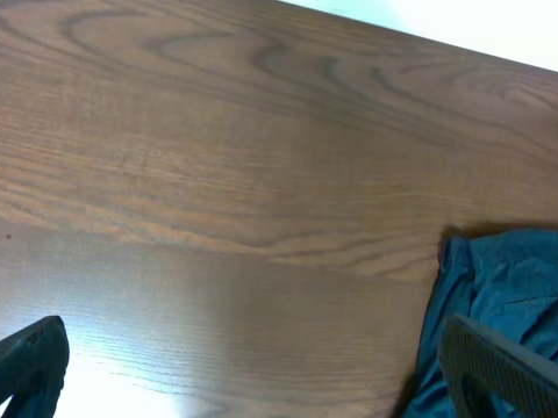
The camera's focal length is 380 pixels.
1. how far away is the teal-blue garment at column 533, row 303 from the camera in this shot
508 millimeters.
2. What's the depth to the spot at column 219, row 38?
488 millimeters.
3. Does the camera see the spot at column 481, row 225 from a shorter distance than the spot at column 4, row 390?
No.
